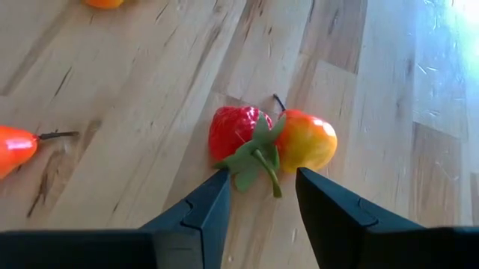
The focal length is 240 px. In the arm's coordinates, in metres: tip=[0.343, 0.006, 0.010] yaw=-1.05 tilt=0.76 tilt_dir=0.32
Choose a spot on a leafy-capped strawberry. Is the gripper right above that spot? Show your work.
Leafy-capped strawberry: pixel (233, 131)
Going straight down, the gripper lands at: (258, 182)
Offset right in the image ≈ -0.016 m
Offset up in the image ≈ 0.020 m
Image right, in the arm's axes = (cos(yaw), sin(yaw)) = (cos(-1.05), sin(-1.05)) = (0.498, -0.867)
Image up, in the arm's axes = (-sin(yaw), cos(yaw)) = (0.867, 0.498)
Move = offset right * image right + offset up * image up = -0.016 * (0.498, -0.867) + 0.020 * (0.867, 0.498) = (0.009, 0.024) m
New position = tip + move = (0.343, 0.006) + (0.009, 0.024) = (0.352, 0.030) m
Distance to move = sqrt(0.009^2 + 0.024^2) = 0.026 m
Lined up (within 0.02 m)? 0.026 >= 0.02, so no
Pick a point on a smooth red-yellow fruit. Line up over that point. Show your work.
Smooth red-yellow fruit: pixel (307, 140)
Going straight down, the gripper lands at: (258, 182)
Offset right in the image ≈ 0.018 m
Offset up in the image ≈ 0.016 m
Image right, in the arm's axes = (cos(yaw), sin(yaw)) = (cos(-1.05), sin(-1.05)) = (0.498, -0.867)
Image up, in the arm's axes = (-sin(yaw), cos(yaw)) = (0.867, 0.498)
Move = offset right * image right + offset up * image up = 0.018 * (0.498, -0.867) + 0.016 * (0.867, 0.498) = (0.023, -0.008) m
New position = tip + move = (0.343, 0.006) + (0.023, -0.008) = (0.366, -0.002) m
Distance to move = sqrt(0.023^2 + (-0.008)^2) = 0.024 m
Lined up to begin with (within 0.02 m)? 0.024 >= 0.02, so no
